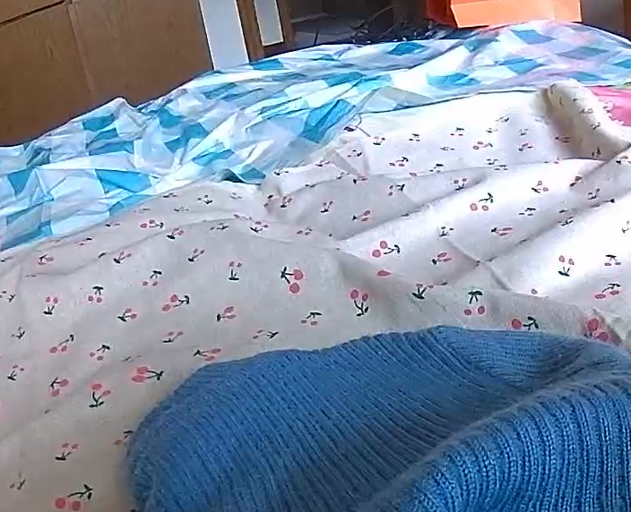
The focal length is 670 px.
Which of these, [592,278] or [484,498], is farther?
[592,278]

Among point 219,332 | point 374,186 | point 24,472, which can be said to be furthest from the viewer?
point 374,186

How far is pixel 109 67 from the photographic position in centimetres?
214.0

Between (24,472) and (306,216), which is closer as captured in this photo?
(24,472)

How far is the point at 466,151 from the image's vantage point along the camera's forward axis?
58.7 centimetres

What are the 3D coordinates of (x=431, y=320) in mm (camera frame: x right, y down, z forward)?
(61, 33, 347)

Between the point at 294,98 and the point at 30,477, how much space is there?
61.0 cm

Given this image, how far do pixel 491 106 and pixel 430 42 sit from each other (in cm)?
51.1

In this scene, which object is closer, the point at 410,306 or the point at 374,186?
the point at 410,306

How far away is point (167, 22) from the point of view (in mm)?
2173

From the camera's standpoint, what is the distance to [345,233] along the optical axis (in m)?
0.51

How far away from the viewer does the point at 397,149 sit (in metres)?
0.60

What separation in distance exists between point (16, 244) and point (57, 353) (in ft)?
0.75

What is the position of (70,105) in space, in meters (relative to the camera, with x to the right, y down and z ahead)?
(-0.819, -0.535, 2.121)

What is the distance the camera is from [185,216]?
549 millimetres

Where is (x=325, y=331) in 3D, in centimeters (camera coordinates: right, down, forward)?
(0.6, 4.3, 37.6)

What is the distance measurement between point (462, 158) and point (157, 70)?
1857 millimetres

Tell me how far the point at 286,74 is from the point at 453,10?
1.046 ft

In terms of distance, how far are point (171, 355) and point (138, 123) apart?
727 mm

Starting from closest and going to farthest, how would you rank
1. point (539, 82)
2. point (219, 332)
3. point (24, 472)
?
point (24, 472) < point (219, 332) < point (539, 82)

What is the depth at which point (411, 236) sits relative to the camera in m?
0.45

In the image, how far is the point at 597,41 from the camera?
0.91m

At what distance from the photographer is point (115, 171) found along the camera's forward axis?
0.71 m
